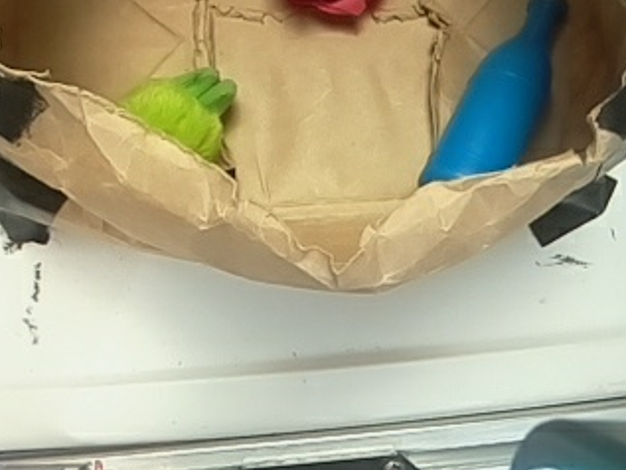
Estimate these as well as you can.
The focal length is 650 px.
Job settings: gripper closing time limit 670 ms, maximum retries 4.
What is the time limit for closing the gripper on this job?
670 ms
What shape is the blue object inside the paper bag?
It is shaped like a bottle, with a rounded body that tapers to a narrow neck.
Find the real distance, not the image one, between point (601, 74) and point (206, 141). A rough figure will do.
Point (601, 74) and point (206, 141) are 0.17 m apart.
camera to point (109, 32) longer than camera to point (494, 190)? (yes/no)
Yes
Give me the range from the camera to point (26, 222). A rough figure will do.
The depth of point (26, 222) is 0.27 m.
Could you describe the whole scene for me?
A wrinkled brown paper bag lies open on a white surface, with pieces of black tape near its edges. Inside are a fuzzy lime-green item, a blue bottle-shaped object and something pinkish-red that is partly cut off at the top. A metallic edge and some dark parts run along the bottom of the view.
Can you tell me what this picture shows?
It shows an open brown paper bag on a white surface, with a few colorful objects inside it.
